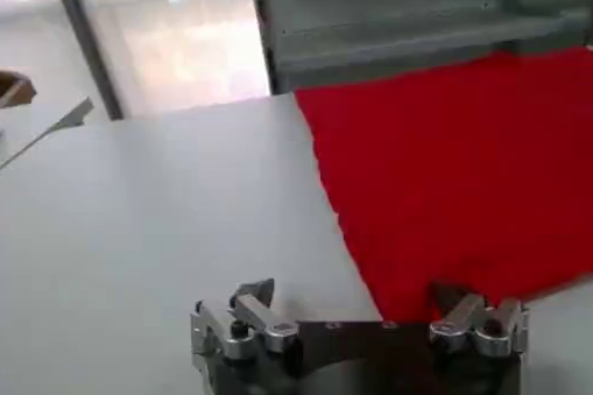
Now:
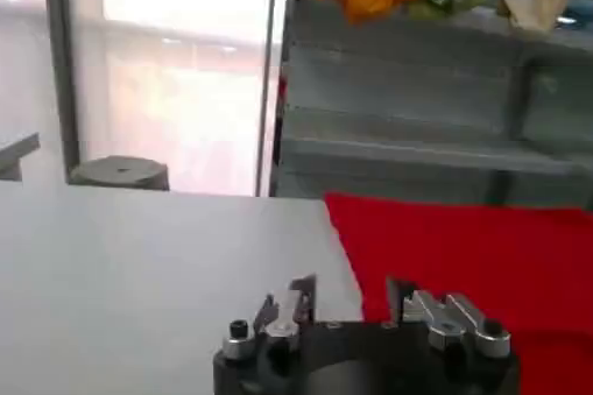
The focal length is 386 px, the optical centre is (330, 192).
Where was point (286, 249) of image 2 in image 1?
[260, 124]
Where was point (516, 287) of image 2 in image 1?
[416, 113]
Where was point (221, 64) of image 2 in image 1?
[218, 9]
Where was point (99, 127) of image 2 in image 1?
[133, 94]
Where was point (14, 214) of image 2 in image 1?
[94, 139]
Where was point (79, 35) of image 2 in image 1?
[92, 15]
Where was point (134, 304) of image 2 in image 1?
[170, 162]
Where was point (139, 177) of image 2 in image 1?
hidden
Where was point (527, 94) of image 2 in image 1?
out of view
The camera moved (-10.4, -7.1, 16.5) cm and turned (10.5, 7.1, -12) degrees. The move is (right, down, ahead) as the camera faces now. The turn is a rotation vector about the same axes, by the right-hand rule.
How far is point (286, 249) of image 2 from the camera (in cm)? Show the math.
Match in image 1: (260, 124)
Lens distortion: small
With the camera's turn undone = (260, 124) rotated by (-10.5, -7.1, 12) degrees = (220, 176)
Disparity in y = 176 − 249 = -73 px
Pixels from centre = 176 − 192 = -16 px
Depth = (focal length × move down − pixels from centre × move ahead) ÷ disparity = (386 × (-7.1) − (-16) × 16.5) ÷ (-73) = (-2740.6 − (-264)) ÷ (-73) = -2476.6 ÷ (-73) = 33.9 cm
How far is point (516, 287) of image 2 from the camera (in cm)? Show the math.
Match in image 1: (416, 113)
Lens distortion: small
With the camera's turn undone = (416, 113) rotated by (-10.5, -7.1, 12) degrees = (373, 199)
Disparity in x = 373 − 516 = -143 px
Pixels from centre = 373 − 330 = 43 px
Depth = (focal length × move right − pixels from centre × move ahead) ÷ disparity = (386 × (-10.4) − 43 × 16.5) ÷ (-143) = (-4014.4 − 709.5) ÷ (-143) = -4723.9 ÷ (-143) = 33.0 cm
